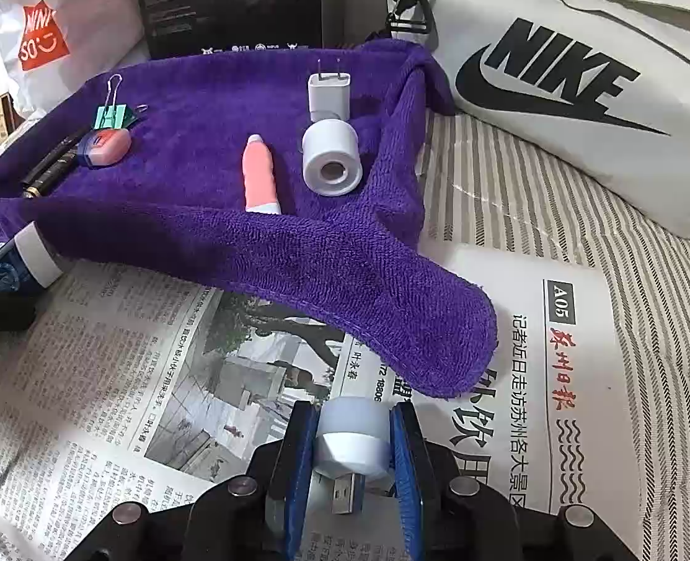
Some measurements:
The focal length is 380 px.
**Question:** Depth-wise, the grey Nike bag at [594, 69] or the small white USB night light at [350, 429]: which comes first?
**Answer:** small white USB night light

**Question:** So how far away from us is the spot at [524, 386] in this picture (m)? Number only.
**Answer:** 0.125

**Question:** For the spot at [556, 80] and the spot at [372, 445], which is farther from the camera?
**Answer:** spot at [556, 80]

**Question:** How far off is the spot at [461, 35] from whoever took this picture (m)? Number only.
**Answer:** 0.209

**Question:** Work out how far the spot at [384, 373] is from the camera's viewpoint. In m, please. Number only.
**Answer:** 0.133

